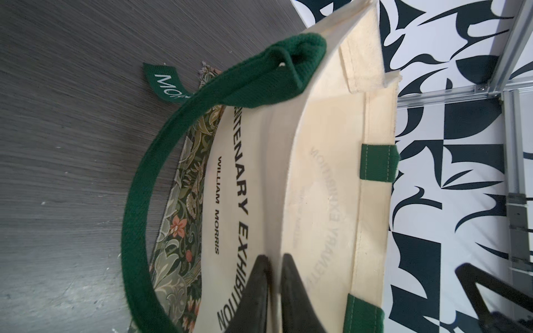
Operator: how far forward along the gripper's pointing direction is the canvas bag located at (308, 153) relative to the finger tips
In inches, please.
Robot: Around 6.4 inches to go.
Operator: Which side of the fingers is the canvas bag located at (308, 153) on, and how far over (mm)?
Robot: 52 millimetres to the right, roughly.
